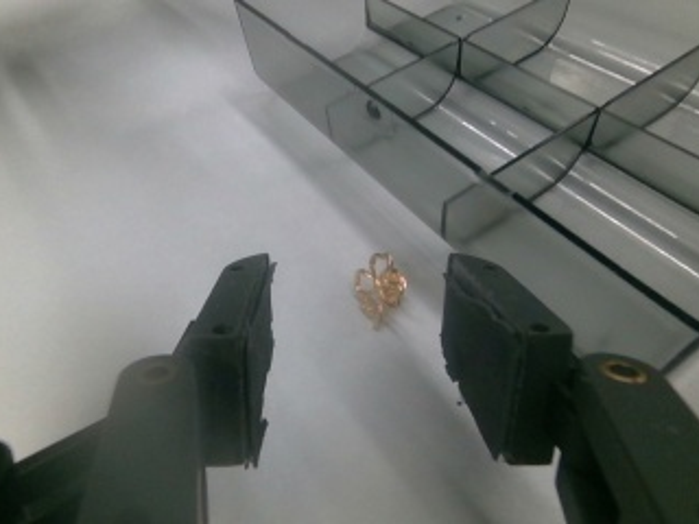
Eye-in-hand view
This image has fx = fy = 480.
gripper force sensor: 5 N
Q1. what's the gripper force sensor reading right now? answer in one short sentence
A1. the gripper force sensor reads 5 N.

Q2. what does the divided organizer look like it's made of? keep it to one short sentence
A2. it looks like it's made of clear plastic.

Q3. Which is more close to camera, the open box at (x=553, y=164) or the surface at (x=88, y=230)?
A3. open box at (x=553, y=164)

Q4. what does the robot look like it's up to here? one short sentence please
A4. it seems to be lining up its gripper to pick up a small gold-coloured item.

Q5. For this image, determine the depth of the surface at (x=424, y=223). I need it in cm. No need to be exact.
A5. 15

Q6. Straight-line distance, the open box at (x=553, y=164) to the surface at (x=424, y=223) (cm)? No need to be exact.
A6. 4

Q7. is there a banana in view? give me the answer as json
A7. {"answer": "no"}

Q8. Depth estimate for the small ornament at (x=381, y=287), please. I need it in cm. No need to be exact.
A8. 14

